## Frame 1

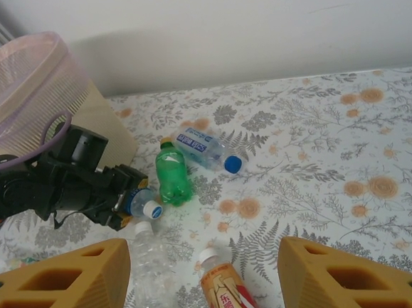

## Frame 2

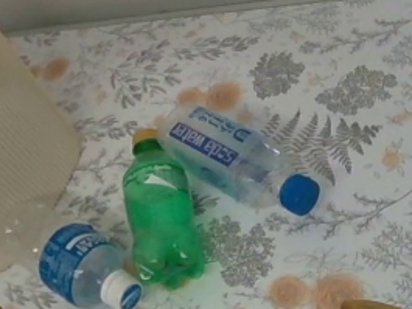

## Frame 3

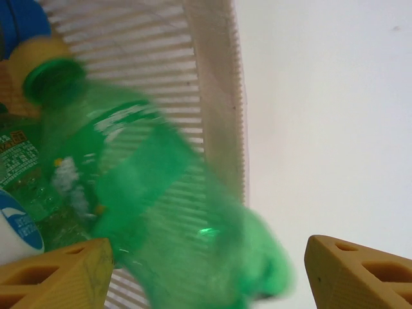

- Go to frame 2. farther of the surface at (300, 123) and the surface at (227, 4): the surface at (227, 4)
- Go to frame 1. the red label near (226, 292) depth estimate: 0.381 m
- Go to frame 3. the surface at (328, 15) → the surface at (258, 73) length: 0.092 m
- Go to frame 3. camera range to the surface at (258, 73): 0.312 m
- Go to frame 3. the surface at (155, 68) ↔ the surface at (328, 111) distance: 0.229 m
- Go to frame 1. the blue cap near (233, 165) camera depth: 0.527 m
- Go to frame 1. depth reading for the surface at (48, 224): 0.658 m
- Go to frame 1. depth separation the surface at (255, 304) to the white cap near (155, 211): 0.152 m
